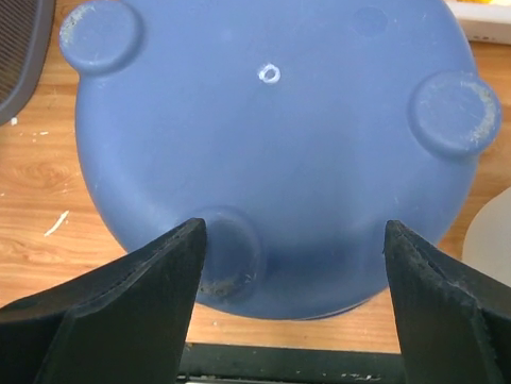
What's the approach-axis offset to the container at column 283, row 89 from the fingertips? 5.8 cm
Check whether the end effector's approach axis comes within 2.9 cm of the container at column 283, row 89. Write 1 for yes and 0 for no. 1
